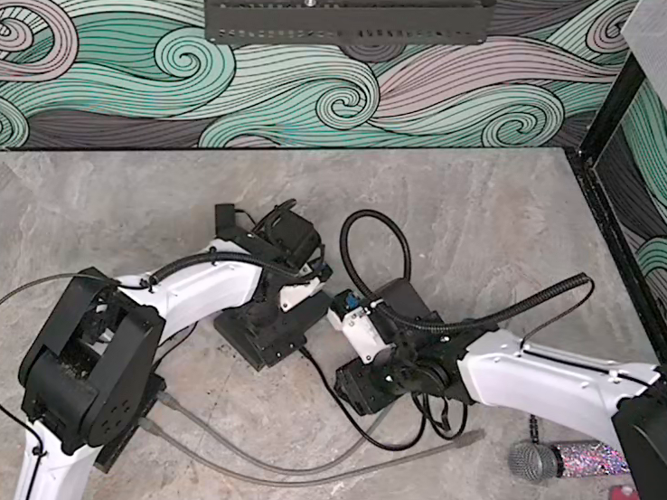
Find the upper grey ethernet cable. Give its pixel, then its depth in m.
(227, 440), 0.886 m
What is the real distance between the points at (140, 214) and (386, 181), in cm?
45.2
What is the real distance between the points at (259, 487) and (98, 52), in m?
0.745
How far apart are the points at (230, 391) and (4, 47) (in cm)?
68.8
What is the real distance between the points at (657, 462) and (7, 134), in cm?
114.5
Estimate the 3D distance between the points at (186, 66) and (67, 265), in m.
0.400
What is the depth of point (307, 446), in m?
0.885
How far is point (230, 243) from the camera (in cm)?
72.2
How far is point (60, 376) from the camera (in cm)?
55.2
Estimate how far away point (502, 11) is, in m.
1.073
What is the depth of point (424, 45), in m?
1.127
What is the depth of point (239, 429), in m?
0.898
